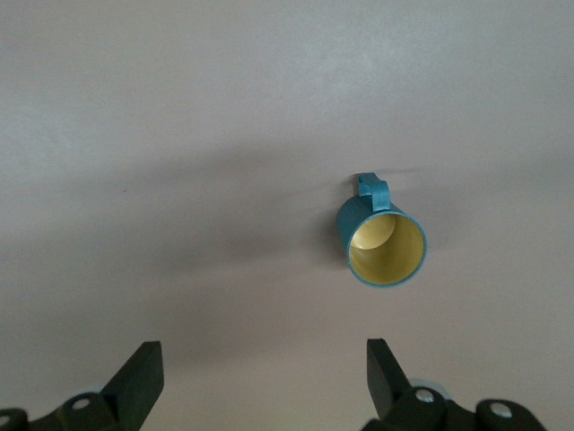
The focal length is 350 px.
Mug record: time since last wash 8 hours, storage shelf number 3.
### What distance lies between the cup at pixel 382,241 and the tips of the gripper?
about 30.3 cm

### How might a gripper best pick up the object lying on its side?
Close the jaws gently across its outer sides and lift slowly, so it doesn't roll away.

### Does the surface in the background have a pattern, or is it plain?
Plain, with soft shadows

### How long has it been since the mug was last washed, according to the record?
The mug was last washed 8 hours ago.

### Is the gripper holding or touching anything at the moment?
Nothing, its jaws are empty

